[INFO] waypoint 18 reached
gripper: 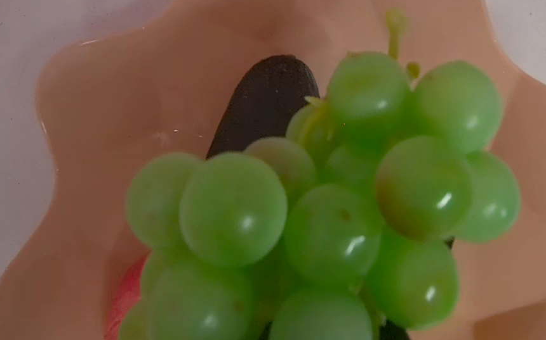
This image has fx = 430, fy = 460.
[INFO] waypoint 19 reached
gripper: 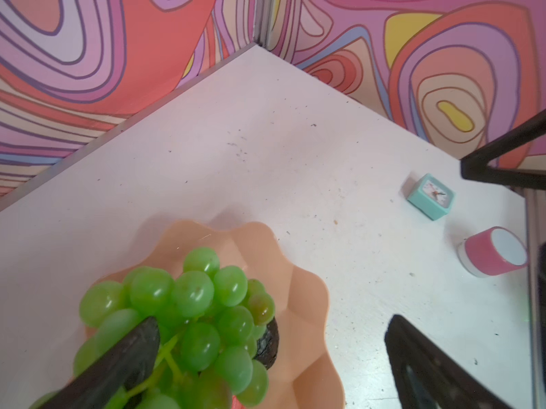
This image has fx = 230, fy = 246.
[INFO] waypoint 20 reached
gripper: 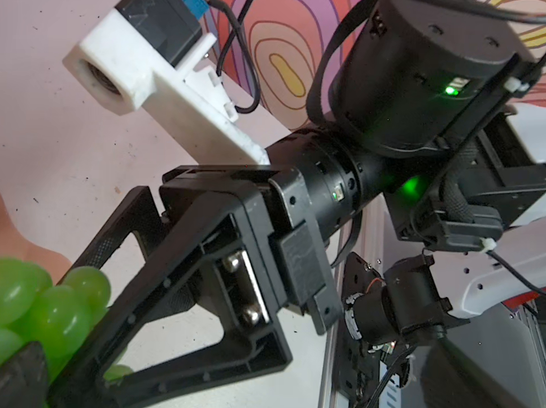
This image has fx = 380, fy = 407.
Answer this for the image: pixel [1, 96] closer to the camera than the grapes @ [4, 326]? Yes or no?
no

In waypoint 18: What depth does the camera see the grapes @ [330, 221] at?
Roughly 79 mm from the viewpoint.

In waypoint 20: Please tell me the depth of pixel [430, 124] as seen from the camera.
Looks like 175 mm.

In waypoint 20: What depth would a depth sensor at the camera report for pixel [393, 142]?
Roughly 183 mm.

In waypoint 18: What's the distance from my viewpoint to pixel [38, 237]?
203 mm from the camera.

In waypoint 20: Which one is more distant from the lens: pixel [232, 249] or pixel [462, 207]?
Pixel [462, 207] is further.

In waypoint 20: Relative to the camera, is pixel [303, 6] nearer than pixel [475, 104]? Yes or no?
no

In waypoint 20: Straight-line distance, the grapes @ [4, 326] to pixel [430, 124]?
Estimated: 172 mm.

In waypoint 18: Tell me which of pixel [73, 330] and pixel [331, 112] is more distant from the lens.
It's pixel [73, 330].

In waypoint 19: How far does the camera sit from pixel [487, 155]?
Roughly 156 mm.

